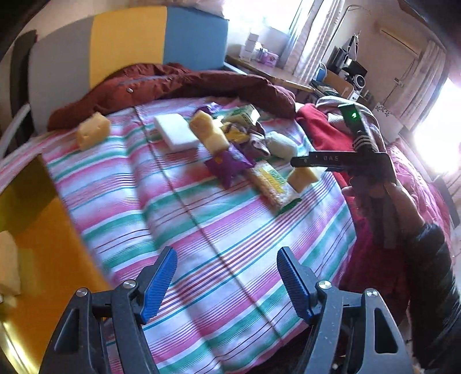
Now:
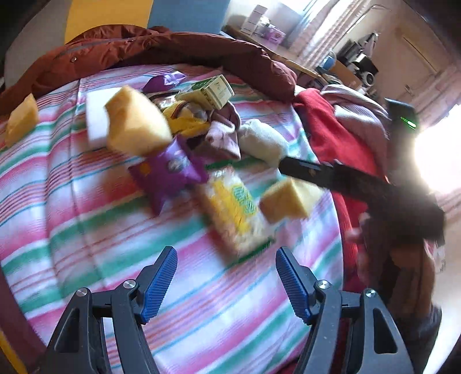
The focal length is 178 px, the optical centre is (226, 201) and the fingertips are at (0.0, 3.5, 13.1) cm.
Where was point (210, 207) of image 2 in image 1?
[258, 181]
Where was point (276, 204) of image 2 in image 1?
[297, 182]
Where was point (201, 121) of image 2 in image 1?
[244, 133]
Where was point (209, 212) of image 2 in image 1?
[258, 184]
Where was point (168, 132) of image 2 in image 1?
[227, 140]
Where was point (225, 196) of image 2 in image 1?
[266, 175]
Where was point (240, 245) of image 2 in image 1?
[280, 200]
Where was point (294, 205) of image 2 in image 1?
[308, 181]
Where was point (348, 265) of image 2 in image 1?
[356, 220]
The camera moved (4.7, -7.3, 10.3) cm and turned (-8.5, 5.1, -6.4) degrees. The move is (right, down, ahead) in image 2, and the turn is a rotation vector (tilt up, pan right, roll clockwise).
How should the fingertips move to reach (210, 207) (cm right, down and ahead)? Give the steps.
Match in image 1: (258, 181)
Lens distortion: small
Corrected for the turn = (258, 181) rotated by (8.5, -5.1, 6.4) degrees = (246, 157)
Disparity in y = 157 - 207 = -50 px
Pixels from centre = 157 - 201 = -44 px
Depth = (focal length * move down - pixels from centre * move ahead) / disparity = (178 * (-7.3) - (-44) * 10.3) / (-50) = (-1299.4 - (-453.2)) / (-50) = -846.2 / (-50) = 16.9 cm
Right of the camera = (x - centre x) * depth / focal length = (210 - 226) * 16.9 / 178 = -1.5 cm
Down from the camera = (y - centre y) * depth / focal length = (207 - 201) * 16.9 / 178 = 0.6 cm
From the fingertips = (right, down, depth) - fingertips = (-1.5, 0.6, 16.9) - (0.0, 3.5, 13.1) = (-1.5, -2.9, 3.8) cm
Would the fingertips close on that exact spot? no
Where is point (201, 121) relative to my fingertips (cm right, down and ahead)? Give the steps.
Match in image 1: (244, 133)
Lens distortion: too large to triangulate
Depth by eye ~ 17.4 cm
Right of the camera ~ -2.6 cm
Down from the camera ~ -8.4 cm
From the fingertips = (right, down, depth) - fingertips = (-2.6, -8.4, 17.4) - (0.0, 3.5, 13.1) = (-2.6, -11.9, 4.3) cm
Would the fingertips close on that exact spot? no
